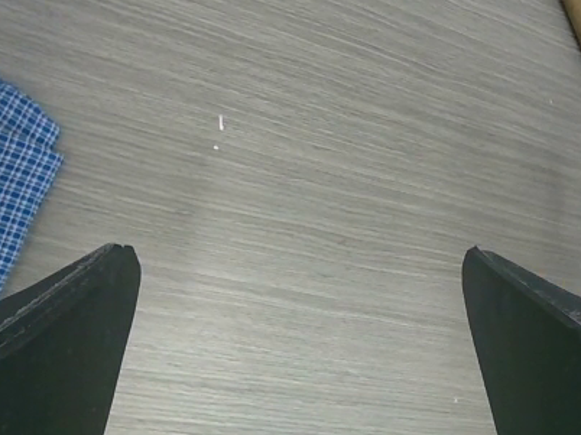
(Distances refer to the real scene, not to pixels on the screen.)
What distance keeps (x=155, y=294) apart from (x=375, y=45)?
0.242 meters

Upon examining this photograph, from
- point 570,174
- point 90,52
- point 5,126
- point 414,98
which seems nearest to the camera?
point 5,126

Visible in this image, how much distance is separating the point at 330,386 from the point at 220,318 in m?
0.094

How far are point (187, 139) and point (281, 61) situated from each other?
3.49 inches

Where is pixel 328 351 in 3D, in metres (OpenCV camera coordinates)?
(0.027, 0.095, 0.407)

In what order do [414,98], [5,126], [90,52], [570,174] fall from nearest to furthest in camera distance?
[5,126] → [90,52] → [414,98] → [570,174]

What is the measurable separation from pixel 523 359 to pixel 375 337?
0.317m

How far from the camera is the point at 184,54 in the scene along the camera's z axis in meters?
0.378

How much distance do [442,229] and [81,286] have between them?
364 mm

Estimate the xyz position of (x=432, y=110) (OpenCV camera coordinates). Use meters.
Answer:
(0.113, -0.085, 0.441)

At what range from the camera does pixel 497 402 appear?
12.5 centimetres

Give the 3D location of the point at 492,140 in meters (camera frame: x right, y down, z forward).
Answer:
(0.166, -0.063, 0.459)

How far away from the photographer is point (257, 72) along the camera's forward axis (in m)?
0.395

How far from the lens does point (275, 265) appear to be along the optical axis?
0.396 metres

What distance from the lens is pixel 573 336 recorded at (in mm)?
89

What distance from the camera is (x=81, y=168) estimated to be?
14.00 inches

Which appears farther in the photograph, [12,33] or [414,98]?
[414,98]

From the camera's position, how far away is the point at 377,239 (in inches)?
16.63

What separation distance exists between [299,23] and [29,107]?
19.1cm

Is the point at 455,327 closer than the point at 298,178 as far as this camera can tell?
No

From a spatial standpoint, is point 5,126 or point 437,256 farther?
point 437,256

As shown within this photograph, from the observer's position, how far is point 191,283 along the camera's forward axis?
376mm

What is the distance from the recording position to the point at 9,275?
341mm
